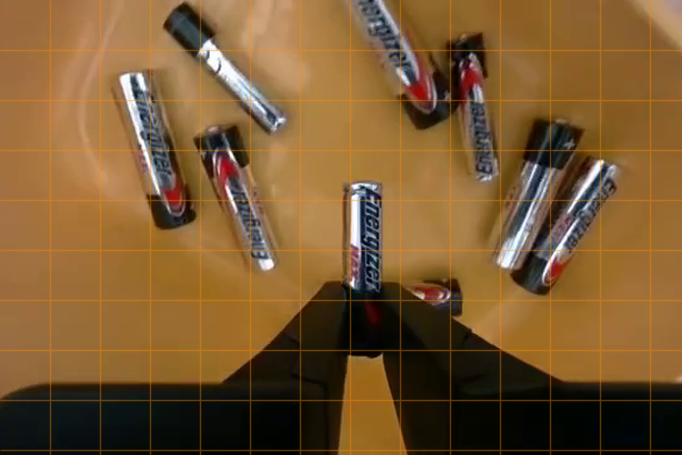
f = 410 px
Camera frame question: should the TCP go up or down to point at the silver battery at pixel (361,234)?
Up.
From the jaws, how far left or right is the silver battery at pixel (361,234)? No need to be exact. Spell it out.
One millimetre to the left.
